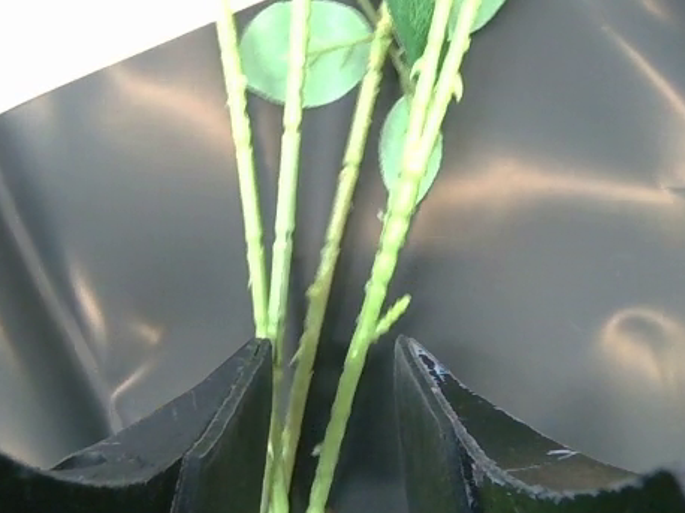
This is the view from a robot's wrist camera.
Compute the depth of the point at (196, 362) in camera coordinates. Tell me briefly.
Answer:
About 178 millimetres.
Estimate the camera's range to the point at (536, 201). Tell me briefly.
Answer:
About 170 millimetres from the camera.
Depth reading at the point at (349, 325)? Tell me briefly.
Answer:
It's 170 millimetres away.
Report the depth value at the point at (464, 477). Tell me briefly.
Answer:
Looks like 70 millimetres.
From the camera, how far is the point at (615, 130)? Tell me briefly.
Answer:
Approximately 168 millimetres.
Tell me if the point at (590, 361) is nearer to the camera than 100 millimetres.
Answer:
No
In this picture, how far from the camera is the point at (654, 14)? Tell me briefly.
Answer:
168 millimetres from the camera.
